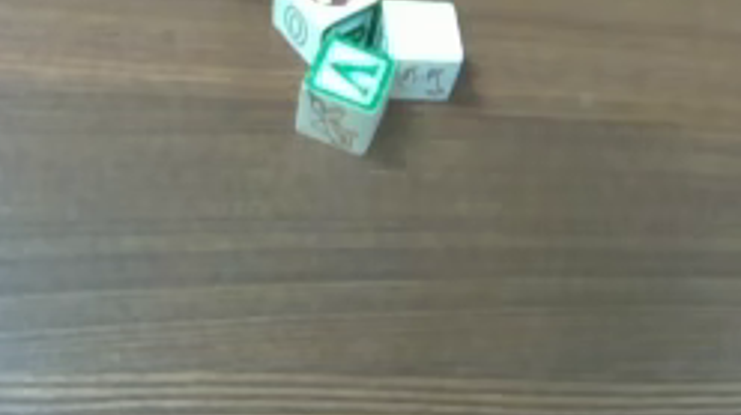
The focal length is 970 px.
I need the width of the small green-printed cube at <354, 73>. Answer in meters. 0.031
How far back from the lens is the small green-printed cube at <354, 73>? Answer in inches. 14.6
